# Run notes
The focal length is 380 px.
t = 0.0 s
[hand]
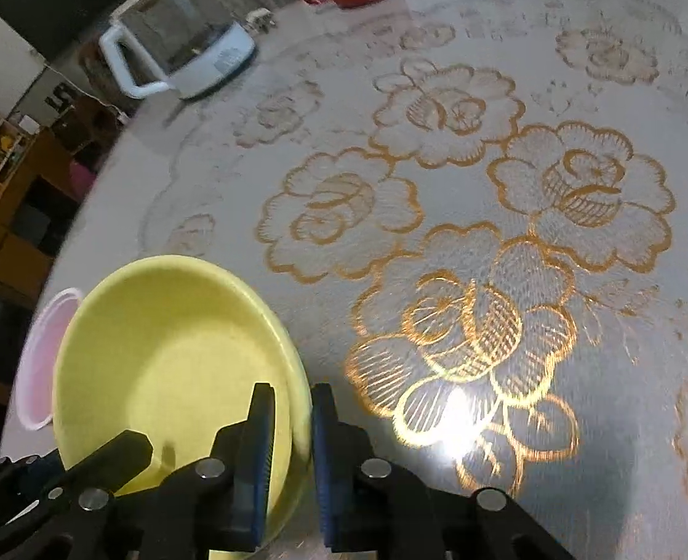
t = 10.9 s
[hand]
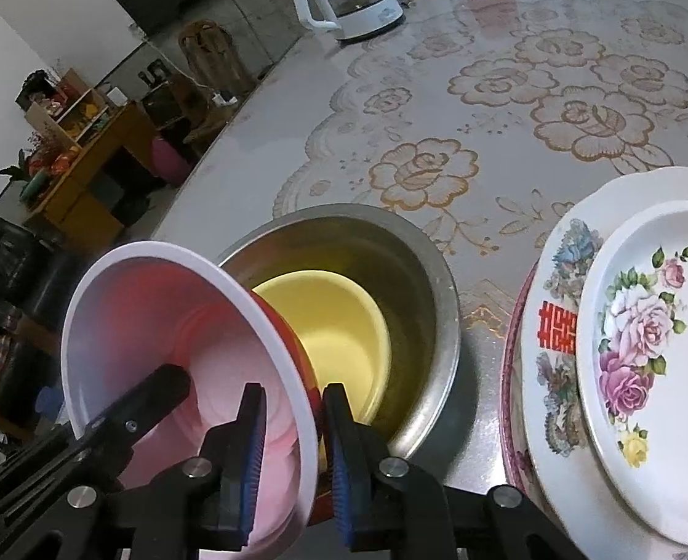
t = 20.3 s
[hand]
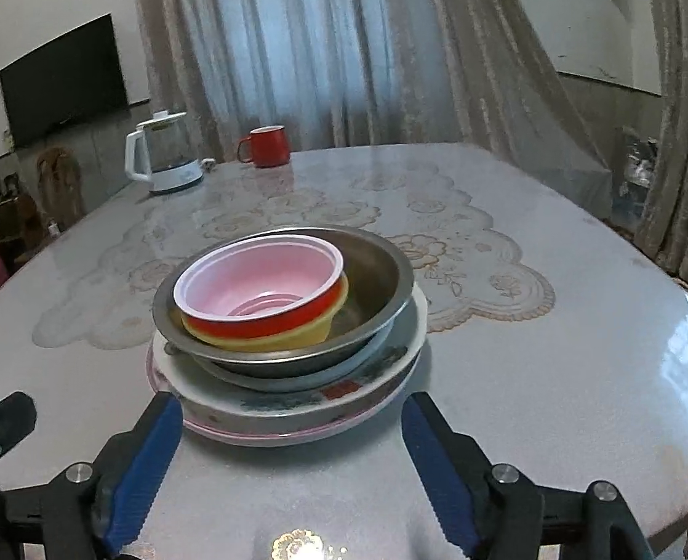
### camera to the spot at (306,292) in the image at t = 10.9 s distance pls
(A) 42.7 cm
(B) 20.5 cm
B

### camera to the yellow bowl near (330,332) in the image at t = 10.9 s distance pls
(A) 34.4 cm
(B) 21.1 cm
B

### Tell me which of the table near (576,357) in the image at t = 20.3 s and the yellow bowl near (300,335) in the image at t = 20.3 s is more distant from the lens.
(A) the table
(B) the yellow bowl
A

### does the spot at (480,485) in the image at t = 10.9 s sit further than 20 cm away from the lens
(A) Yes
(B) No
B

